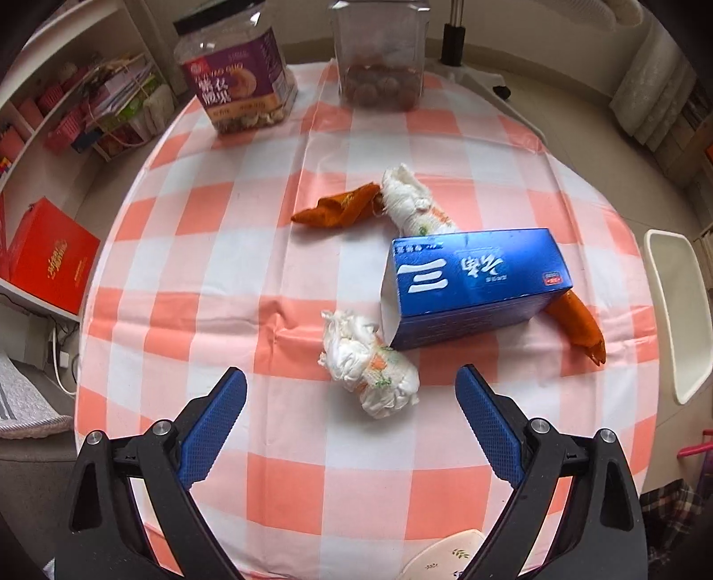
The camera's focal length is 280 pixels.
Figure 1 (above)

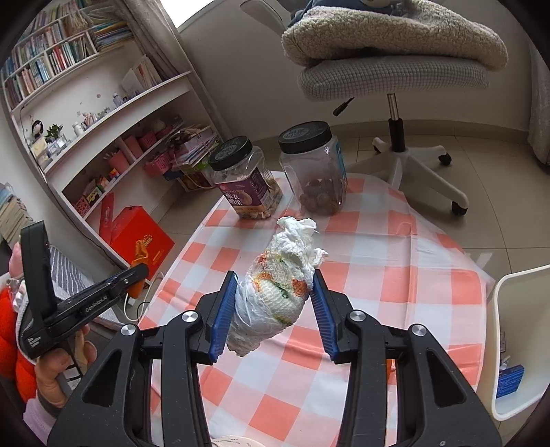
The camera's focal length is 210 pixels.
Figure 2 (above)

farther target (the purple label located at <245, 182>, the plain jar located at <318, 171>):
The purple label
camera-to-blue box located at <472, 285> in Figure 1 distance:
12.2 cm
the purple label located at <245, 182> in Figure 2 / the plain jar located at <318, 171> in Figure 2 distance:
13.8 cm
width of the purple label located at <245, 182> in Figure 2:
9.3 cm
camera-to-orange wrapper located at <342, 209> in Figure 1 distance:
19.1 cm
